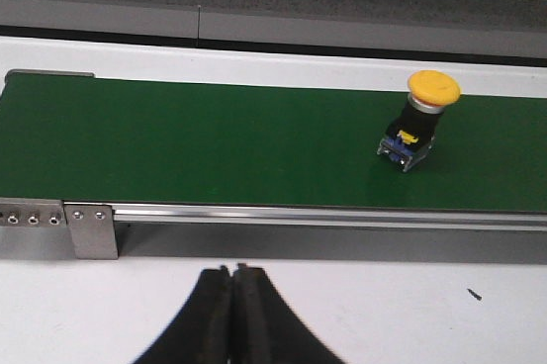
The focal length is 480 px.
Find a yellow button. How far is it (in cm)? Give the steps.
Position in the image: (433, 87)
Endpoints: (408, 79), (459, 96)
Span in pixels = sqrt((459 - 408)**2 + (96 - 79)**2) = 54 px
Physical span ~ 3.8 cm
Distance = focal length * physical span / span in pixels = 480 * 3.8 / 54 = 33.8 cm
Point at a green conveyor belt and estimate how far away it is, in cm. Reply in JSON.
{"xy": [68, 138], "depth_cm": 39.4}
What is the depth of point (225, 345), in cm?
8.7
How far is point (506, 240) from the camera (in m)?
0.454
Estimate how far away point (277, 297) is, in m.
0.102
